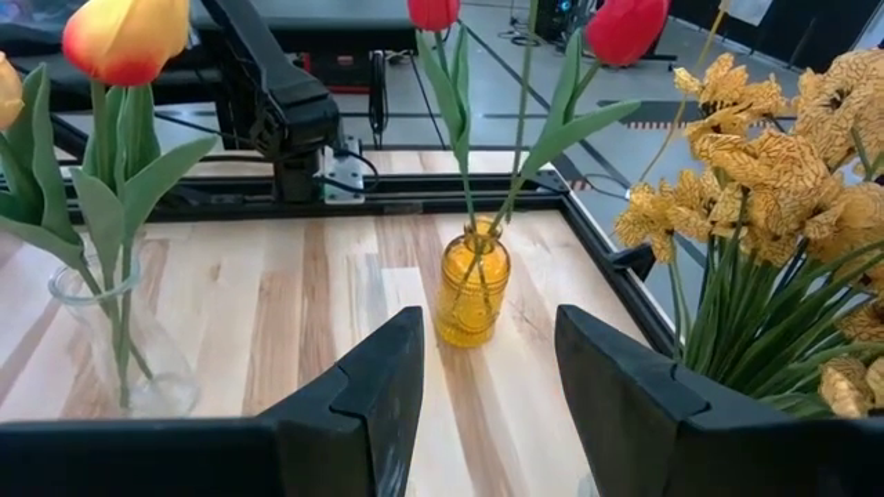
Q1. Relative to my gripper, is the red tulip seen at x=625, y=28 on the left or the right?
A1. Right

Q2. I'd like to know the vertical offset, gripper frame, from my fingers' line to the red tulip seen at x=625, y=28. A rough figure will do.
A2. Up 8 cm

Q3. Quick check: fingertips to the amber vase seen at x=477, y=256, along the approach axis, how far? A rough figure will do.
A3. 28 cm

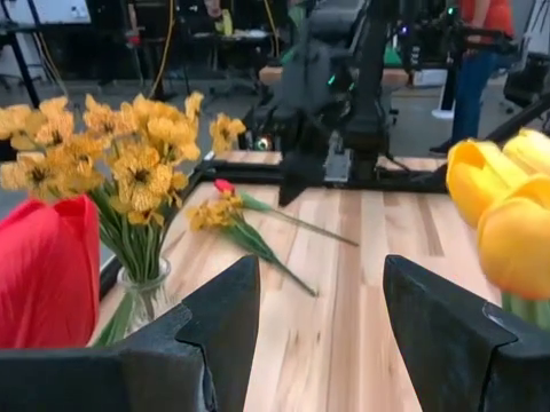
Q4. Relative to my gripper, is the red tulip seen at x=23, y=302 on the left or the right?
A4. Left

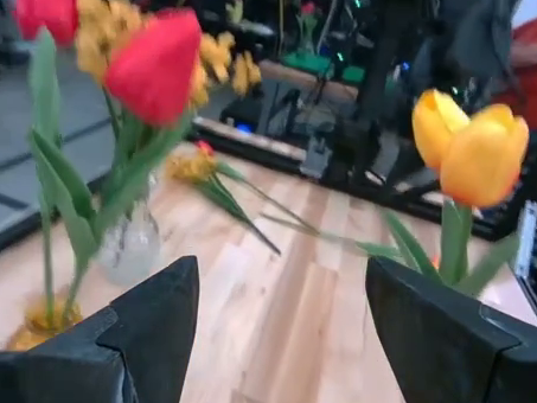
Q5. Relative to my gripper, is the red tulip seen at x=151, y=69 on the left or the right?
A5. Left

